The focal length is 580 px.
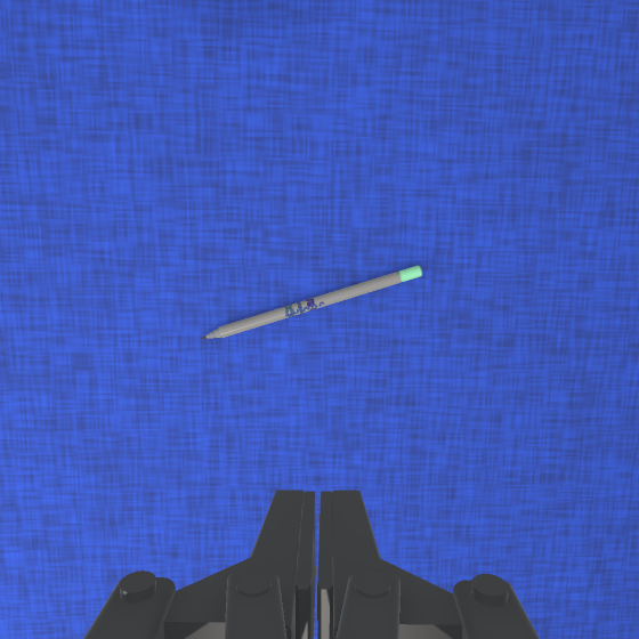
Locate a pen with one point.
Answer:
[316,302]

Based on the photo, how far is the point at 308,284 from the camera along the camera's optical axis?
1.251 feet

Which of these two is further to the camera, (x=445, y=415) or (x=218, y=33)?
(x=445, y=415)

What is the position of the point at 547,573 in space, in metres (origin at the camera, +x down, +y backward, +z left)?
(0.185, -0.426, -0.166)

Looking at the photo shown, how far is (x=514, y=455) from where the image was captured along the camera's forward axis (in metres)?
0.409

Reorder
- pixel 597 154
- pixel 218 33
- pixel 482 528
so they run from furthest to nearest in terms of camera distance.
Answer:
1. pixel 482 528
2. pixel 597 154
3. pixel 218 33

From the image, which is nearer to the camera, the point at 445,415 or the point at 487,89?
the point at 487,89

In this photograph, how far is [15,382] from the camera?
382 millimetres

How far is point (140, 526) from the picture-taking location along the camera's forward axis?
403mm

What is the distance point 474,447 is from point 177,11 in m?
0.339

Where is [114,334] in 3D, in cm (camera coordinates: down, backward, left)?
(1.0, -38.0, 13.3)

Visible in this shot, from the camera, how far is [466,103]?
0.368 meters

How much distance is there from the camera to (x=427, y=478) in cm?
40.8

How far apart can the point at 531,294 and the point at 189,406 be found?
24.0 centimetres

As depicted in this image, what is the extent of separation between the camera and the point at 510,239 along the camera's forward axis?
383 mm

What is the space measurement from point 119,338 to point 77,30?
0.188 meters

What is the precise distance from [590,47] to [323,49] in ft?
0.550

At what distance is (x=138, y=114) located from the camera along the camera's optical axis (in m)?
0.358
